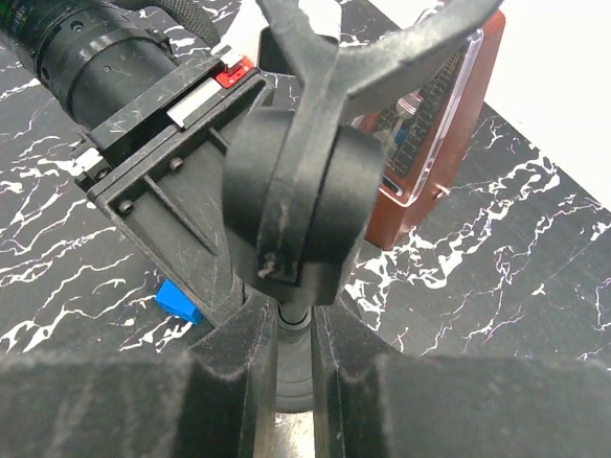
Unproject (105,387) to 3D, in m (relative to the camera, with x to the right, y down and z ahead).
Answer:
(-0.016, 0.013, 0.032)

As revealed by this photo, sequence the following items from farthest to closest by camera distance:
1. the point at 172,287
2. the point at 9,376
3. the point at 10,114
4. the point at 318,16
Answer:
1. the point at 10,114
2. the point at 172,287
3. the point at 318,16
4. the point at 9,376

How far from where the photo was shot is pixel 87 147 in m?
0.165

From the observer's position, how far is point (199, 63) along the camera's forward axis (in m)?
0.187

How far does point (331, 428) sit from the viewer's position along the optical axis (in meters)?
0.060

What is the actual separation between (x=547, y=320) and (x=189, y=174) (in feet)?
1.110

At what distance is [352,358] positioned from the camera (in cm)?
7.6

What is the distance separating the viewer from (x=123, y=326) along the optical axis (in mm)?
334

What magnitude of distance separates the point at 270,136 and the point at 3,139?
457 mm

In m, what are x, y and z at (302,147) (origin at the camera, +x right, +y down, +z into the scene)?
(0.000, -0.013, 0.065)

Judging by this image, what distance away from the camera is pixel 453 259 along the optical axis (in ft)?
1.263

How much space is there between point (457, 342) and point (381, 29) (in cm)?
39.2

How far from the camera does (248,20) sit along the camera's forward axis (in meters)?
0.206

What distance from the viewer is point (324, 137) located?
66mm

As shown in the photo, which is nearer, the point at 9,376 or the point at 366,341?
the point at 9,376

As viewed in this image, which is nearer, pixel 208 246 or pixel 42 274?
pixel 208 246

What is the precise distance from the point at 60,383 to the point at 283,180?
41mm

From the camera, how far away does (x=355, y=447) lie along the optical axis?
55mm

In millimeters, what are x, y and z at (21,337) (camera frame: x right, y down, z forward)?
(-229, 87, 324)

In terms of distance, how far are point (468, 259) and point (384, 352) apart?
1.105 ft

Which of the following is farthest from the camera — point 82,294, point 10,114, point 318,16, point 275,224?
point 10,114

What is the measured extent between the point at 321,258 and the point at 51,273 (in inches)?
14.13

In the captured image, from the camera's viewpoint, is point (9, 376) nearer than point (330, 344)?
Yes
